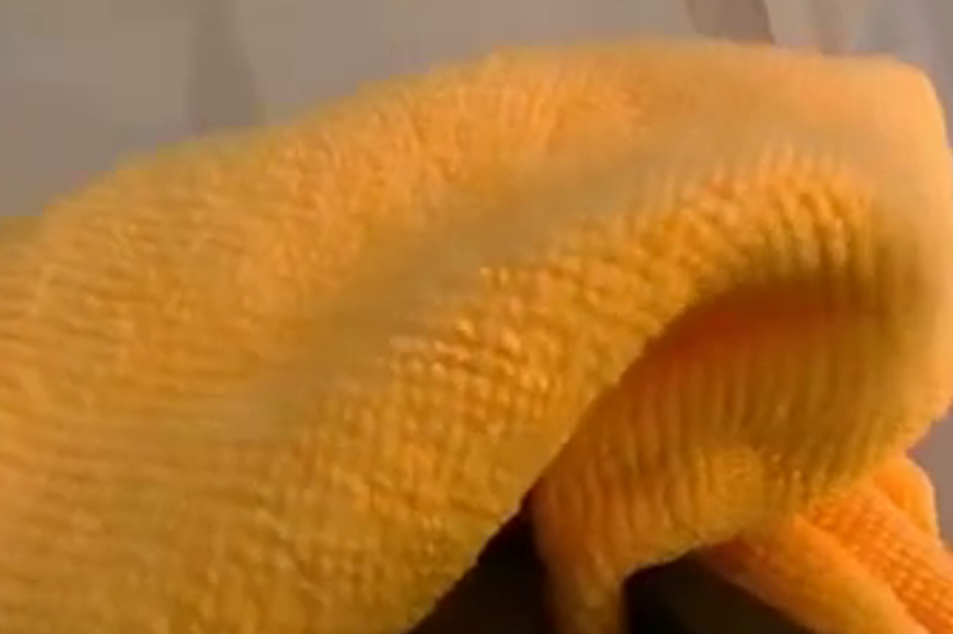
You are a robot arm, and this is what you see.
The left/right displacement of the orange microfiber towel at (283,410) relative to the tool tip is 28 mm left.
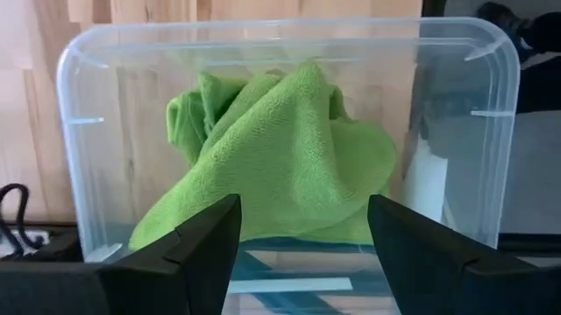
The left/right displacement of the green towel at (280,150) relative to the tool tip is 11 mm left.
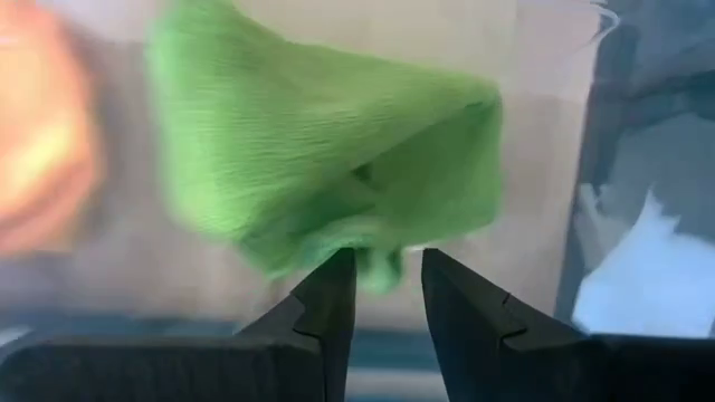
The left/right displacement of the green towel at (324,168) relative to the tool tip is 22 mm left.
